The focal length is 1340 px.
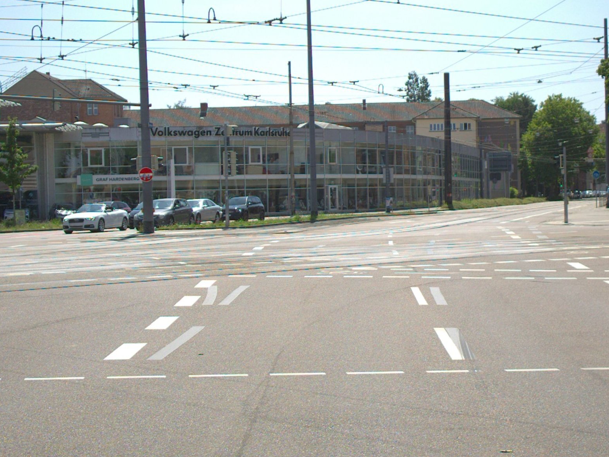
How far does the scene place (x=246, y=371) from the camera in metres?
12.1

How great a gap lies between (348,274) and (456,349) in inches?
419

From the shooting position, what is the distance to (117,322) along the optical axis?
1678cm

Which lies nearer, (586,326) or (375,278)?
(586,326)

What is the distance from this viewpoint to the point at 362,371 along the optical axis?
12.2 meters

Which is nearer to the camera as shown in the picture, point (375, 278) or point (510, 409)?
point (510, 409)

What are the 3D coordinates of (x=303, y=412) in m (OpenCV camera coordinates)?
(0.00, 1.32, 9.63)

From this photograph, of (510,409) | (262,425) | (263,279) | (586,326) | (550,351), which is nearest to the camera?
(262,425)

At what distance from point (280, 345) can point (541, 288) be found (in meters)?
8.48

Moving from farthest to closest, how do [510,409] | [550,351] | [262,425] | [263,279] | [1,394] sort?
[263,279] > [550,351] > [1,394] > [510,409] > [262,425]

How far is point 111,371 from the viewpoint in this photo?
12.1 metres

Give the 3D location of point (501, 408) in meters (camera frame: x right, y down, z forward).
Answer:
(1.46, 1.33, 9.96)

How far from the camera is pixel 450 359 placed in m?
13.0

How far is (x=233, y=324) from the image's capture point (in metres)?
16.4

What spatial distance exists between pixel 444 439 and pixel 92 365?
509 centimetres

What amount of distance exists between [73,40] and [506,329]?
19.7 m

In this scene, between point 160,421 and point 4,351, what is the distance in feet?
16.0

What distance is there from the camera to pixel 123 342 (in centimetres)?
1450

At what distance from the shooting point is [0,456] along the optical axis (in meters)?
8.09

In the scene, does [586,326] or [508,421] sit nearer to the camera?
[508,421]

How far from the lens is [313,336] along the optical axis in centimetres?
1498

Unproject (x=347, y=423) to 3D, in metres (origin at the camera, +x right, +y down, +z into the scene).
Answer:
(0.30, 1.33, 9.20)

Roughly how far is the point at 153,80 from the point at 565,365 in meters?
44.6
